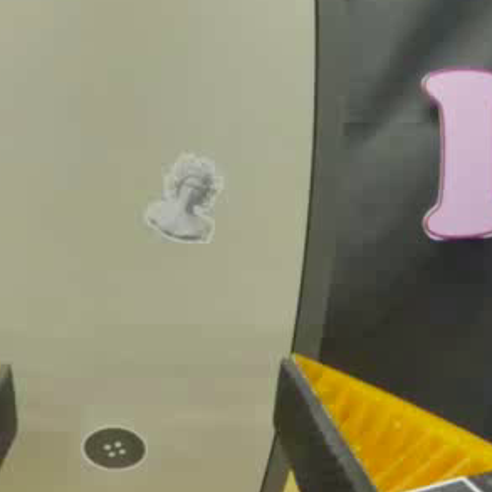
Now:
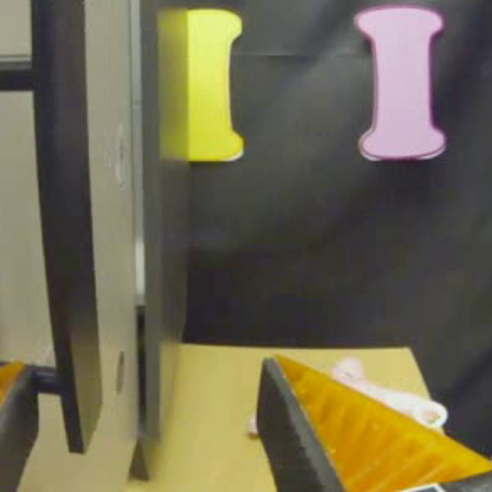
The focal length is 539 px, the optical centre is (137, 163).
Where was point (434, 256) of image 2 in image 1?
[488, 345]
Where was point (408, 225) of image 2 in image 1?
[465, 313]
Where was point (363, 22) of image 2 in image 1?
[431, 85]
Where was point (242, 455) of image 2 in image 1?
out of view
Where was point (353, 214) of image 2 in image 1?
[409, 297]
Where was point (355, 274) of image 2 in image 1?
[404, 370]
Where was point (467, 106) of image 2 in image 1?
out of view
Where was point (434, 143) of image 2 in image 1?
out of view
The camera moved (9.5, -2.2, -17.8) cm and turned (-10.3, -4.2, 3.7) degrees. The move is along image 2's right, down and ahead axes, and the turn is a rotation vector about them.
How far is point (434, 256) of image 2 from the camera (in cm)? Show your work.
In image 1: (488, 345)
Lens distortion: too large to triangulate
Depth by eye ≈ 88.8 cm
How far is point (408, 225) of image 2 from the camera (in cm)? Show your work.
In image 1: (465, 313)
Lens distortion: too large to triangulate
Depth by eye ≈ 88.8 cm
